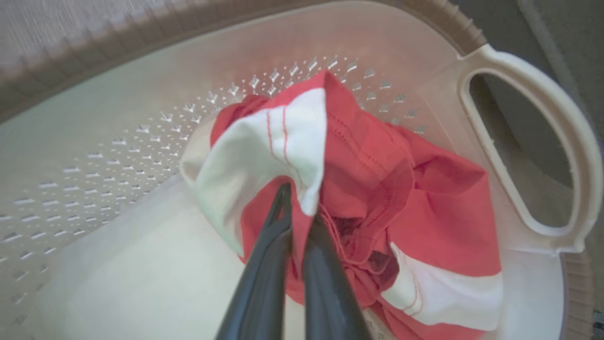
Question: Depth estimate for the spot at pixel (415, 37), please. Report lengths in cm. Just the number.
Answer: 11.6

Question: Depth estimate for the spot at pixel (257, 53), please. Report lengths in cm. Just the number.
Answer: 10.6

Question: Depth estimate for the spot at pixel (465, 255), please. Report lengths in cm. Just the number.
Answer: 13.0

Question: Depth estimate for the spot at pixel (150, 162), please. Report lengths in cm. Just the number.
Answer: 13.4

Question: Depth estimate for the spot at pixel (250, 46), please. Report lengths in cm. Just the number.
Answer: 10.0

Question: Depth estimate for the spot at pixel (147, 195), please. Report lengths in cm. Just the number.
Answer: 16.2

